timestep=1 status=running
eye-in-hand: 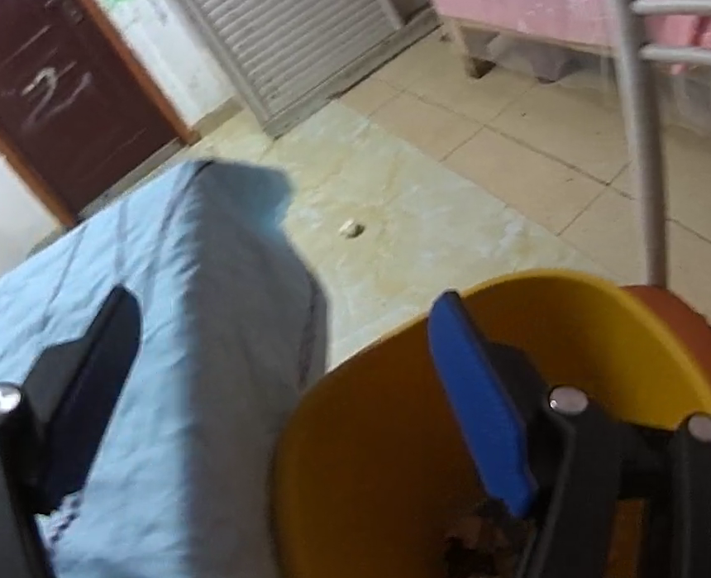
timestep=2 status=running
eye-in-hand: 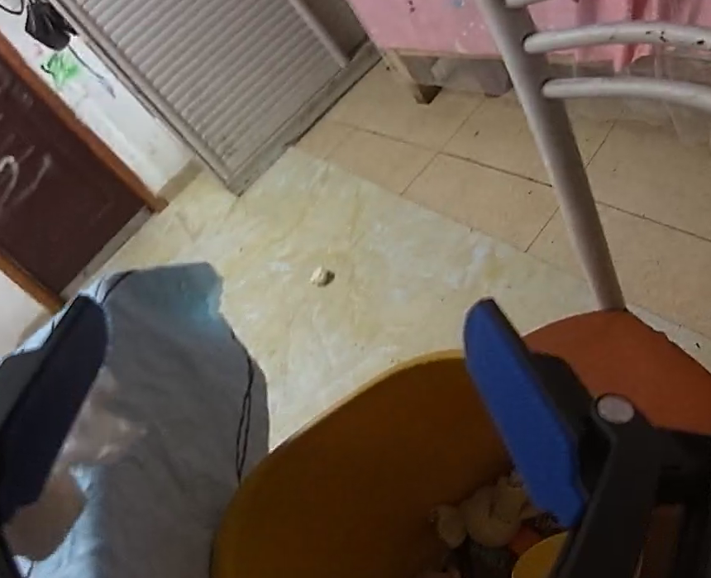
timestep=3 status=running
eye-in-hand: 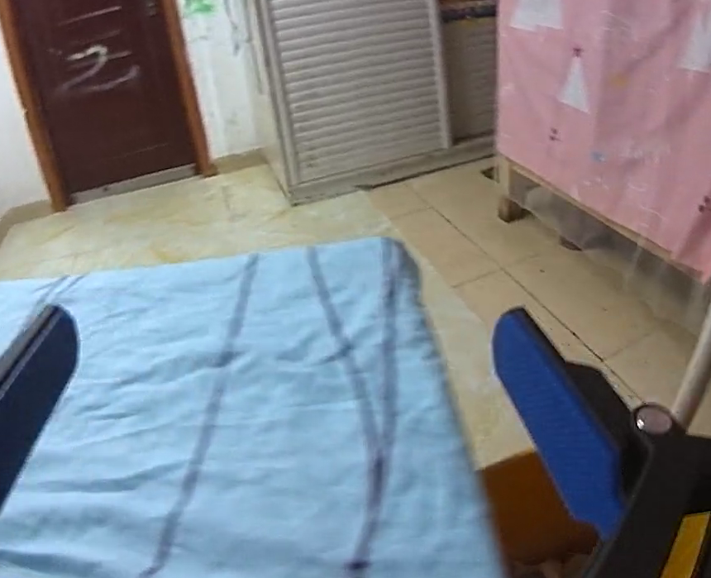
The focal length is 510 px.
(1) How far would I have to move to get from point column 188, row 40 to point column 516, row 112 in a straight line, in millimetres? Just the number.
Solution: 1600
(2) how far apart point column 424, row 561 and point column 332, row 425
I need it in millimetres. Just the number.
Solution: 85
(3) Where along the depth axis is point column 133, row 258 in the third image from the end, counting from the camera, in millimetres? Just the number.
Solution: 283
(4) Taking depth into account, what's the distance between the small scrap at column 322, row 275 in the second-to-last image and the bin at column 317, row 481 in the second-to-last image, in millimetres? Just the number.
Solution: 1157
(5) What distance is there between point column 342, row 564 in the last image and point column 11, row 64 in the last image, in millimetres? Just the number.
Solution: 2631
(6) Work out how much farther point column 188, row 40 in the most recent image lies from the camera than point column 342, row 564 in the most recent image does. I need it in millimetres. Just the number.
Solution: 1966
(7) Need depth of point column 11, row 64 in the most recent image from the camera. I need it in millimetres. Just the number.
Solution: 1879
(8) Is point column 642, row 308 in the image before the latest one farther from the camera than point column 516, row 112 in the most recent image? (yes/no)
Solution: No.
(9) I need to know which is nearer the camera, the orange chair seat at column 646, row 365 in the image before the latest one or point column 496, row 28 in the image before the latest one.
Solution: point column 496, row 28 in the image before the latest one
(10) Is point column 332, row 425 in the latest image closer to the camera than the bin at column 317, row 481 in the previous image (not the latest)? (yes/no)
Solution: Yes.
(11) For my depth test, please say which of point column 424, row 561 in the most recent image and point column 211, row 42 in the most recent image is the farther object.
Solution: point column 211, row 42 in the most recent image
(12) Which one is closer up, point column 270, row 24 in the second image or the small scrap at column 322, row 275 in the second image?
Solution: small scrap at column 322, row 275 in the second image
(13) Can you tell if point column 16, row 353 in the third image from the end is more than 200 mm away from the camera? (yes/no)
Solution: Yes.
